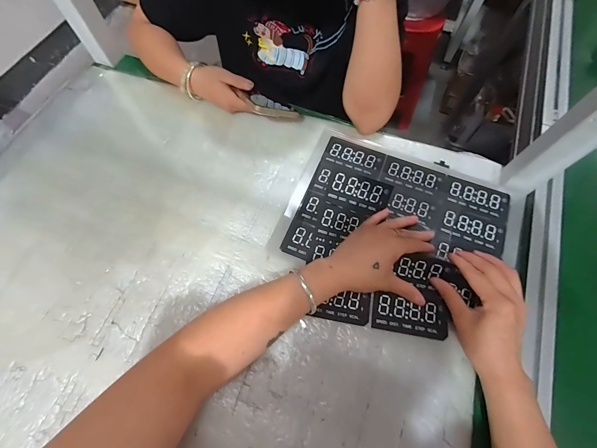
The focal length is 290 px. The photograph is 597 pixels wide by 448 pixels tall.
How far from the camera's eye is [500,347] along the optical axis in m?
0.305

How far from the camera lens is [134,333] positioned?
0.355 metres

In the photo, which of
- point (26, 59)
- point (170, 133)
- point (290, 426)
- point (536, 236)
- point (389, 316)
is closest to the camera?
point (290, 426)

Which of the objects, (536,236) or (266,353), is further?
(536,236)

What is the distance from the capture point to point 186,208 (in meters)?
0.425

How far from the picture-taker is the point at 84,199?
0.427 metres

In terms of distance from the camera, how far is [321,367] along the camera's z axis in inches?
13.55

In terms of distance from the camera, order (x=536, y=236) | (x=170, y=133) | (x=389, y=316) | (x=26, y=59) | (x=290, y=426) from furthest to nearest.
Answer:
(x=26, y=59)
(x=170, y=133)
(x=536, y=236)
(x=389, y=316)
(x=290, y=426)

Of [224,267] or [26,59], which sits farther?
[26,59]

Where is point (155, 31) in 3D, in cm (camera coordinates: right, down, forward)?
(-25.5, -34.2, 51.4)

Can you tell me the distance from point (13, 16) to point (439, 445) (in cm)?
222.4

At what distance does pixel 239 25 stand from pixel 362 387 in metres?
0.629

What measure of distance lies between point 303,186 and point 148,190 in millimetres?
233

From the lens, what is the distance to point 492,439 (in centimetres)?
30.3

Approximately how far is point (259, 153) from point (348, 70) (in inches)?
7.18

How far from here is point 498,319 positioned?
30.6cm

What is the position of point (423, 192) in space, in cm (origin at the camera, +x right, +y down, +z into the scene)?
(18.8, -4.8, 43.3)

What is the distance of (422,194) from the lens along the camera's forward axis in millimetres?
431

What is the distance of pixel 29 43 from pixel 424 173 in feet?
6.788

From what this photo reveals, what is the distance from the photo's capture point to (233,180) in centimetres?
44.7

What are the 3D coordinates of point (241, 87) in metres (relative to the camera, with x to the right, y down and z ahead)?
(-0.089, -0.214, 0.453)

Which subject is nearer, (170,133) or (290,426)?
(290,426)

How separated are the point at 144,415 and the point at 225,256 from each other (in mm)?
194
